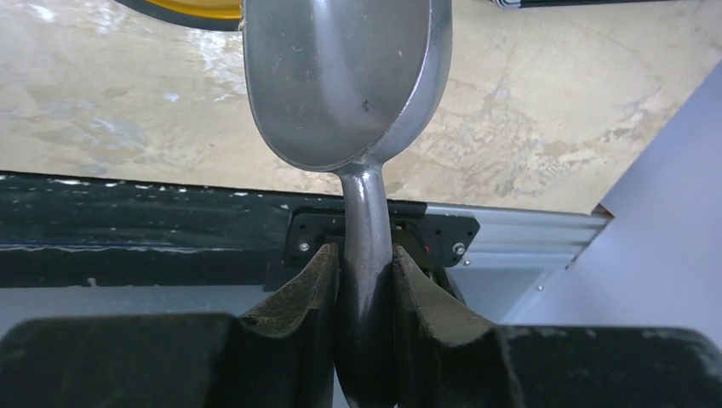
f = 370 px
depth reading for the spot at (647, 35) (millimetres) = 305
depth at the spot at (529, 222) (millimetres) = 429
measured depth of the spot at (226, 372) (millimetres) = 41
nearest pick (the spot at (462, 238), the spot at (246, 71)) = spot at (246, 71)
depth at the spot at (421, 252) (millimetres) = 382
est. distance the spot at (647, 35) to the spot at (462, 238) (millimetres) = 238
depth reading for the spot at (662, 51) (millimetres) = 319
